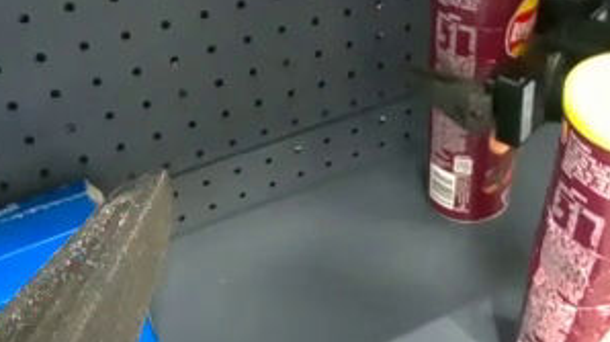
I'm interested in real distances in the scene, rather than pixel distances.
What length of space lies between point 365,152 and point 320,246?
0.10 m

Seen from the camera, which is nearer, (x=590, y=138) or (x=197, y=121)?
(x=590, y=138)

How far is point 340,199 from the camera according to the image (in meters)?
0.54

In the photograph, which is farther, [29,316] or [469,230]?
[469,230]

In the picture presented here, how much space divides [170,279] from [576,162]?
12.78 inches

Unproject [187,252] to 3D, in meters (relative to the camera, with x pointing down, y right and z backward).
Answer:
(0.064, -0.088, -0.519)

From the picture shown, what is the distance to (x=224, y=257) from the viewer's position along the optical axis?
1.671 feet

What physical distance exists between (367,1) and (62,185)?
0.25 m

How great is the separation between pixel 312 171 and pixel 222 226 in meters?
0.09

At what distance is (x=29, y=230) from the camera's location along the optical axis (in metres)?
0.41

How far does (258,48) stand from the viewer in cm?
47.4

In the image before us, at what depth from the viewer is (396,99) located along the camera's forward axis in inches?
21.79

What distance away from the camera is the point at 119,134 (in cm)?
46.8

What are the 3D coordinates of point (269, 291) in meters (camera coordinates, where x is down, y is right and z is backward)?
(0.087, -0.024, -0.474)

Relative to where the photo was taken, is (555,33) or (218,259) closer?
(555,33)

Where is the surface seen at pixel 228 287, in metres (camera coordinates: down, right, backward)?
(0.085, -0.054, -0.483)

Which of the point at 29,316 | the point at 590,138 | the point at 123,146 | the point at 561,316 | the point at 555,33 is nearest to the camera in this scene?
the point at 29,316

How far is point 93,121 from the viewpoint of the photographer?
0.45m

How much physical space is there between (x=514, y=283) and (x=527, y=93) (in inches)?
5.73

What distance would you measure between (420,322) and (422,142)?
0.20m

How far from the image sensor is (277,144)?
0.53m

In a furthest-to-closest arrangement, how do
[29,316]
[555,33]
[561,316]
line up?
[555,33] > [561,316] > [29,316]

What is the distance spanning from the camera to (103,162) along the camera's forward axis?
476mm
